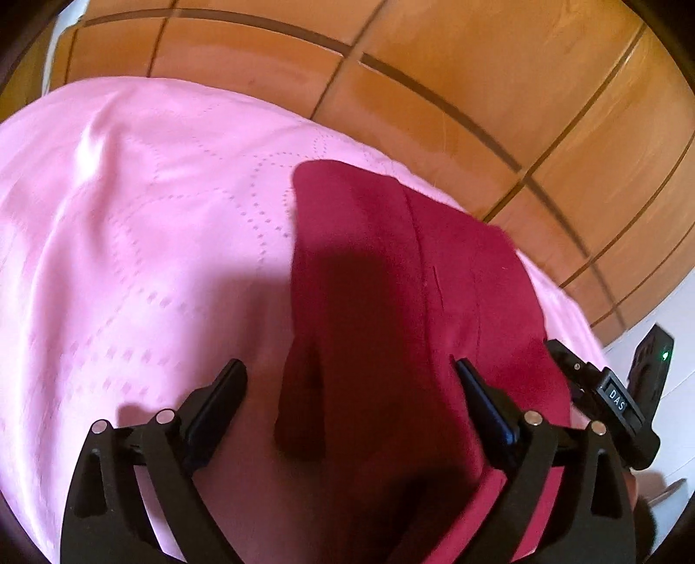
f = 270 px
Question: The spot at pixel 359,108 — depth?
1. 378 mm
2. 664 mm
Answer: 1

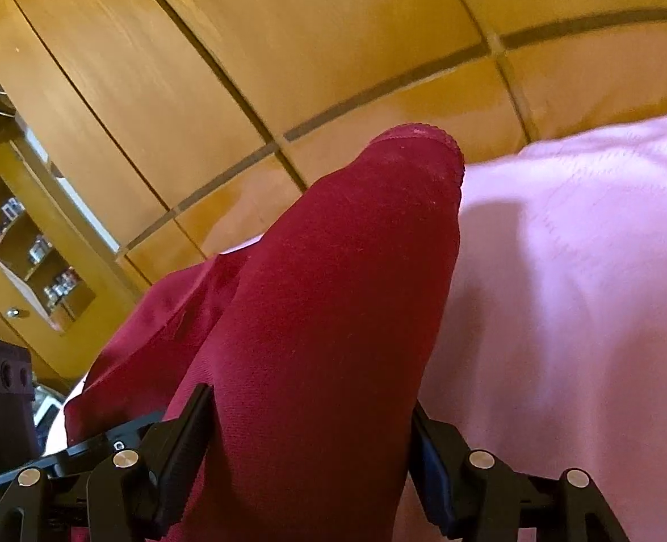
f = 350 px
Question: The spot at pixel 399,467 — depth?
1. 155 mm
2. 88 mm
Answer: 2

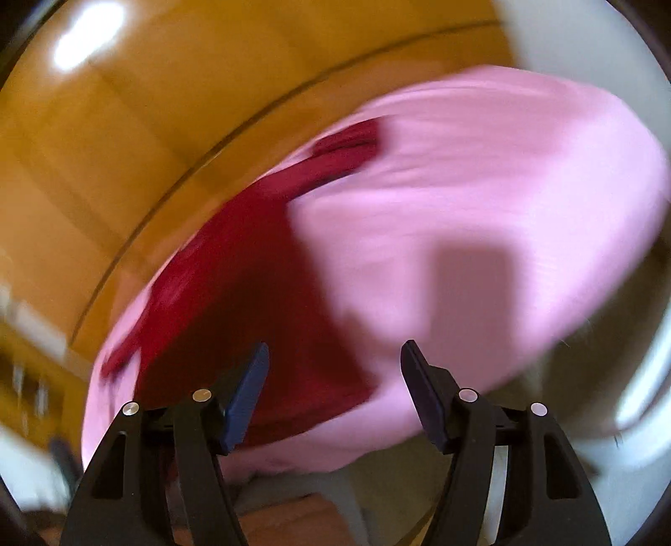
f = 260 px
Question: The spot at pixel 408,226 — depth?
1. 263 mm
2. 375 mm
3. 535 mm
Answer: 1

